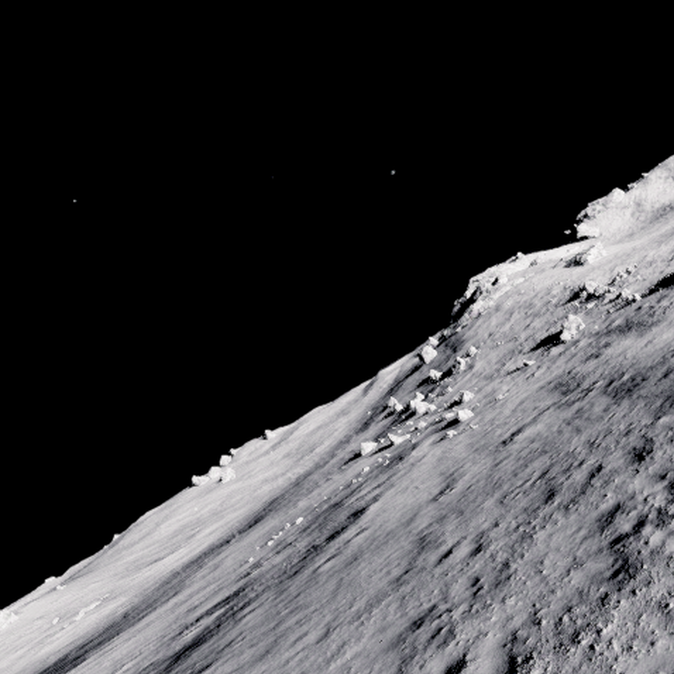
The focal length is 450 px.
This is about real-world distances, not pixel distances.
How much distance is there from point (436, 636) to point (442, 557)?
3.06 meters

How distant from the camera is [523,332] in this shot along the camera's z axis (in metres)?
49.3

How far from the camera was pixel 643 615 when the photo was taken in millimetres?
5476

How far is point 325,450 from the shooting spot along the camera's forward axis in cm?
7872

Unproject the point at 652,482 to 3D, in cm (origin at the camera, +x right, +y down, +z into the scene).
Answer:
(612, 284, 824)

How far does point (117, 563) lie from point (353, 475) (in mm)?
51034

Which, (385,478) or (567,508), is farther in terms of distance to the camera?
(385,478)

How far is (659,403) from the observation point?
11.7m

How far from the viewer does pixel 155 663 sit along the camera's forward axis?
55.7 ft

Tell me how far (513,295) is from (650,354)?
61.5 metres

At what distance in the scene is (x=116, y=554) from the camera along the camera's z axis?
7725 centimetres

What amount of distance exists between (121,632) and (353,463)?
20044mm

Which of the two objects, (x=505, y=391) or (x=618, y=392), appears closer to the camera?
(x=618, y=392)

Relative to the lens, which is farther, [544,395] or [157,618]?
[157,618]

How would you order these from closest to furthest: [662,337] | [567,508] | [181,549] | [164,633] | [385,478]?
[567,508], [662,337], [164,633], [385,478], [181,549]

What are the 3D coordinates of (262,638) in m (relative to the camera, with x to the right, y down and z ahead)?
(-1.98, 8.40, 12.94)

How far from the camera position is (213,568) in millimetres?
32659

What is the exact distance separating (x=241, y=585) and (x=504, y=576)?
1614 centimetres

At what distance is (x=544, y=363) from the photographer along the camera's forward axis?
30.4 m

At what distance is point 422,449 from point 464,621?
1962cm

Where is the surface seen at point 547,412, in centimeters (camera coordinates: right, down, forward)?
(875, 313, 1789)

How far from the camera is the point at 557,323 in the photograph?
139 ft

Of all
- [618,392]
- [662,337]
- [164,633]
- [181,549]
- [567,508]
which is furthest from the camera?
[181,549]
